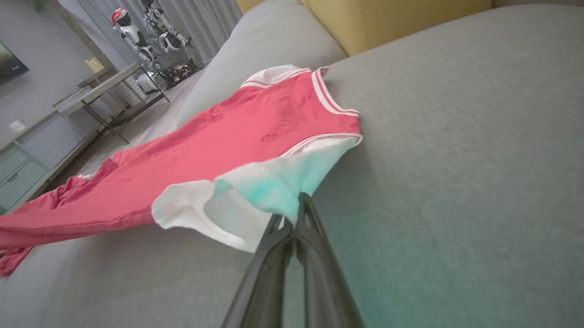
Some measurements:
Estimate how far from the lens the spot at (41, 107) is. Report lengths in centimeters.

211.6

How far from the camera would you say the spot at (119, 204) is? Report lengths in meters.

0.265

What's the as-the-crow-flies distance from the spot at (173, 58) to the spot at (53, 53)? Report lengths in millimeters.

1260

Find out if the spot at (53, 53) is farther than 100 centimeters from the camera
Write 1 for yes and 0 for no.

1

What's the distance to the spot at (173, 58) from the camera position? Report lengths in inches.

116.3

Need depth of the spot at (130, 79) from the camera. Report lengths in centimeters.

290.8

